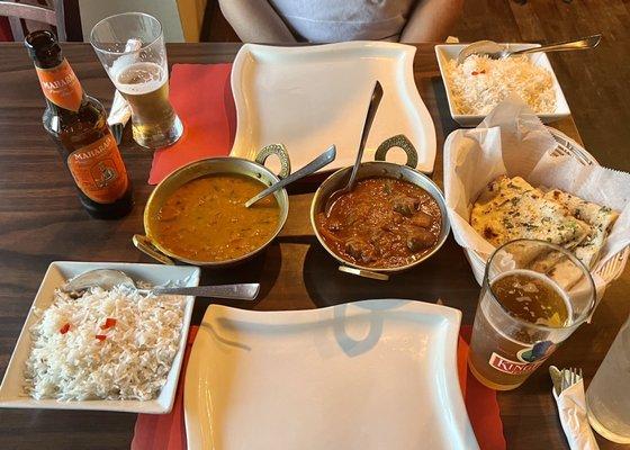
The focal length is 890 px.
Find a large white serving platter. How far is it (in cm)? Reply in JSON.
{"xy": [327, 100], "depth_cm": 109.8}
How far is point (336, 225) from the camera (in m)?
0.901
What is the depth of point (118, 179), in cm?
92.8
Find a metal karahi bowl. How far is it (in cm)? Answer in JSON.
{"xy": [207, 170], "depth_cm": 94.8}
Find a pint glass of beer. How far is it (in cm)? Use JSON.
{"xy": [527, 311], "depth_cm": 79.1}
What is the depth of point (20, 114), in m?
1.072
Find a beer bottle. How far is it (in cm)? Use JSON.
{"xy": [81, 132], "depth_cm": 88.2}
